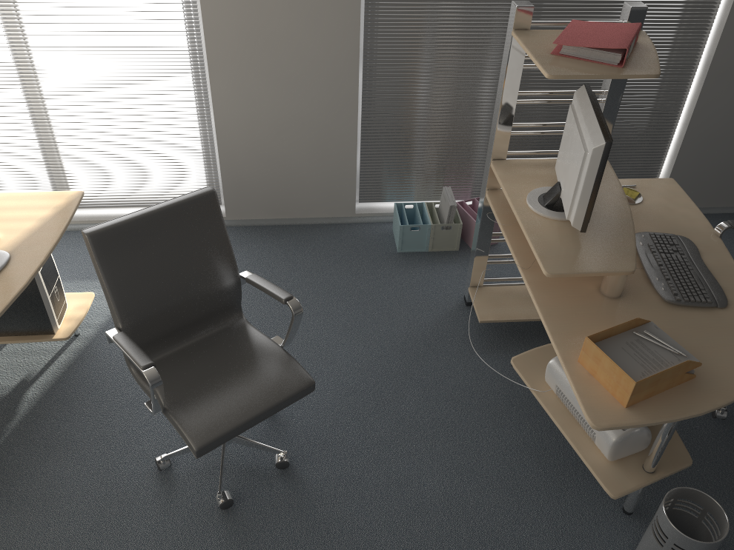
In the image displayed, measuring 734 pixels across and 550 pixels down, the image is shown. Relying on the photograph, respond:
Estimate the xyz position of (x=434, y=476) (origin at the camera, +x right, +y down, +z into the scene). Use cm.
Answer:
(28, 83, 270)

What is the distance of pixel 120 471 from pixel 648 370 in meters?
2.04

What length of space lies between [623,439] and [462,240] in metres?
1.88

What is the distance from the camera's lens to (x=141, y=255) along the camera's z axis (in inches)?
90.3

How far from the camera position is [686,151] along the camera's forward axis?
13.4 feet

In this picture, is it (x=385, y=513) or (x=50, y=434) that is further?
(x=50, y=434)

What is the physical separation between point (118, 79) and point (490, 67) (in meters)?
2.03

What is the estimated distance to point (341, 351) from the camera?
3.24m

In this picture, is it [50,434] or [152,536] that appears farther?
[50,434]

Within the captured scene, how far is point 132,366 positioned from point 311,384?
676mm

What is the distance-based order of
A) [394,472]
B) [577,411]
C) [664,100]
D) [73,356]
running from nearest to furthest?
[577,411] < [394,472] < [73,356] < [664,100]

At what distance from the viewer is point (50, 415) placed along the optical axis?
288cm

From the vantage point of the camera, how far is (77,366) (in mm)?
3109

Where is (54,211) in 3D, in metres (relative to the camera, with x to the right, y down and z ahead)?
(-1.34, -0.27, 2.82)

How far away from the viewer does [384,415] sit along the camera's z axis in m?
2.94

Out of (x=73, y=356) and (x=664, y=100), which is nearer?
(x=73, y=356)

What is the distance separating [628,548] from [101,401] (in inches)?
89.5

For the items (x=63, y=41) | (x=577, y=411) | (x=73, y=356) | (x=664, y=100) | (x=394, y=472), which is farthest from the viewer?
(x=664, y=100)

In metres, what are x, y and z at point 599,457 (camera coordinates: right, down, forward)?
(0.87, 0.68, 2.46)

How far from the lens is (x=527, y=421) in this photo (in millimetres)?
2939

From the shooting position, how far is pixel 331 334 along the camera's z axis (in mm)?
3339

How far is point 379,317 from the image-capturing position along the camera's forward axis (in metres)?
3.45

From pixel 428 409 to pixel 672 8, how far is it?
256 centimetres
